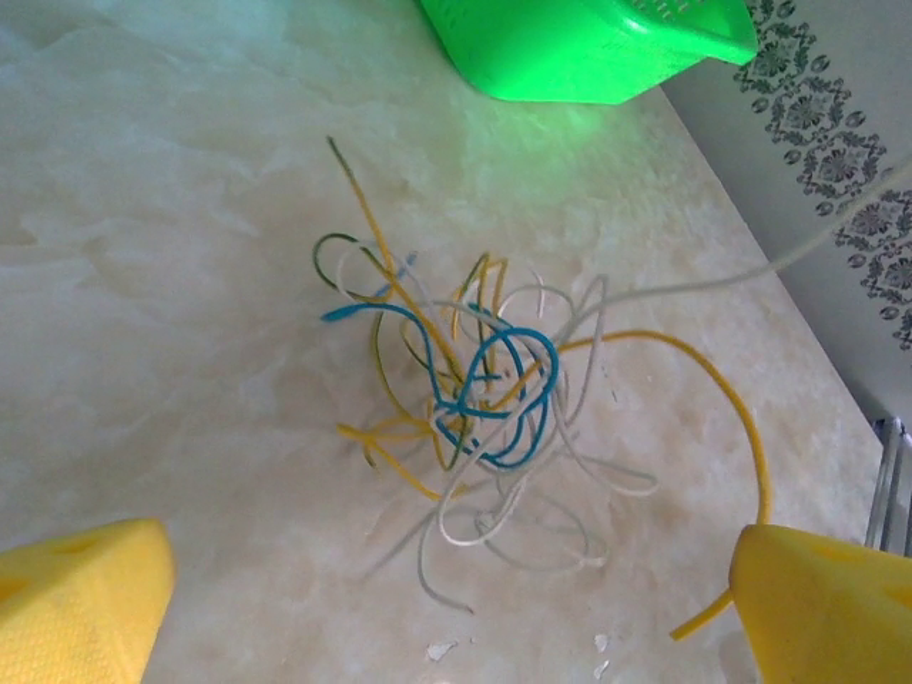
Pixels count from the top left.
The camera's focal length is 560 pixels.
the green basket at (599, 43) lateral displacement: Right 7cm
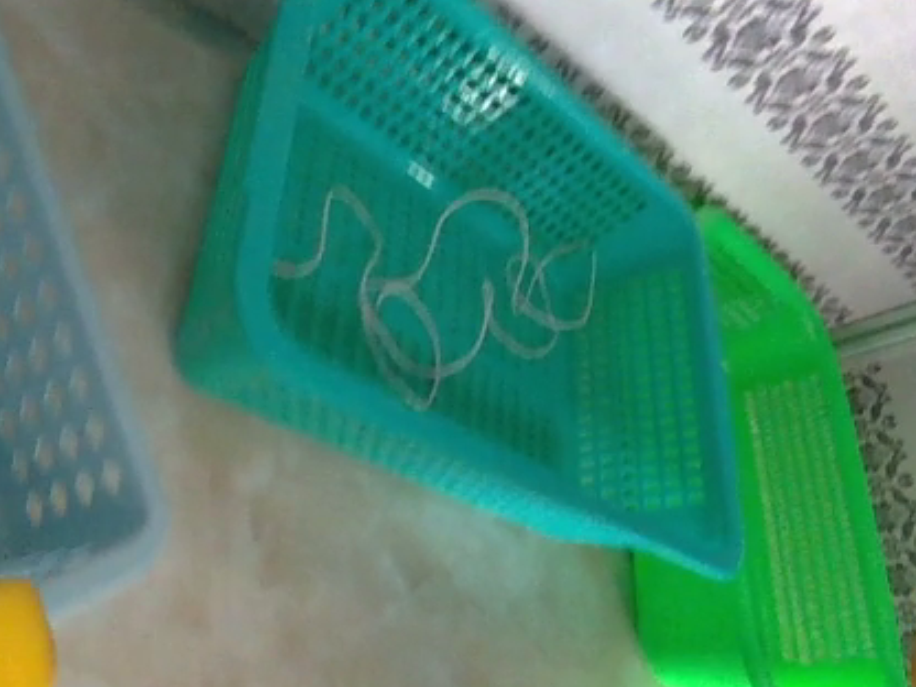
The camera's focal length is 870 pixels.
the teal basket at (426, 441) lateral displacement: Left 2cm
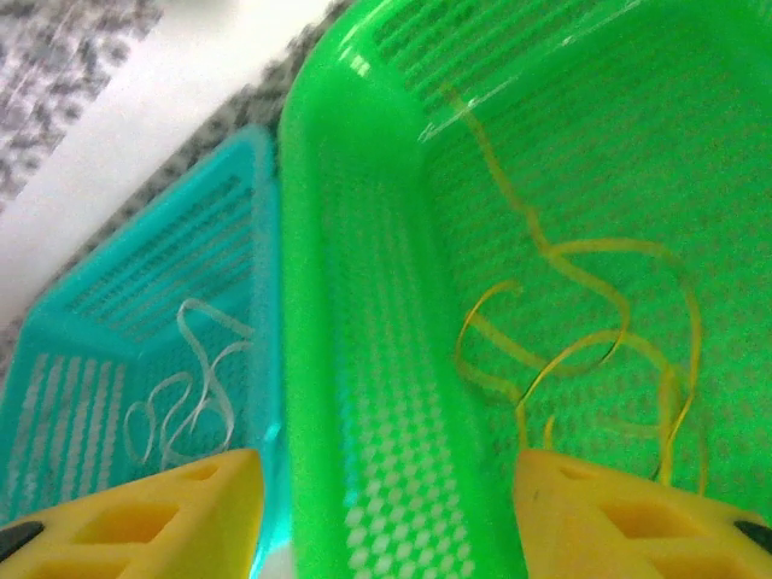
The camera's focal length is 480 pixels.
the green basket at (363, 363) lateral displacement: Left 1cm
